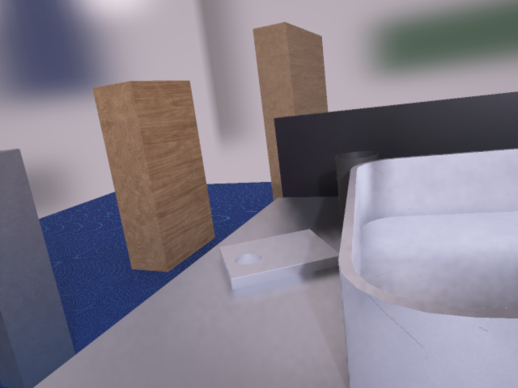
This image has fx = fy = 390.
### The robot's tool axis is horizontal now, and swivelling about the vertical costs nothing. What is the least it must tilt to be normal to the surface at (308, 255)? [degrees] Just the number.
90

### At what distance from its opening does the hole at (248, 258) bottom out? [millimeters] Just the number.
3

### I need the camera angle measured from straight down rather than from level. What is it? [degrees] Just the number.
77

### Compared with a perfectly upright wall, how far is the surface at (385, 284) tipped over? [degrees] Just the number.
90

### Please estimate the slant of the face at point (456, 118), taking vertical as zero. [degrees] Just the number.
0

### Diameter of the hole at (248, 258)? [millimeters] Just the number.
24

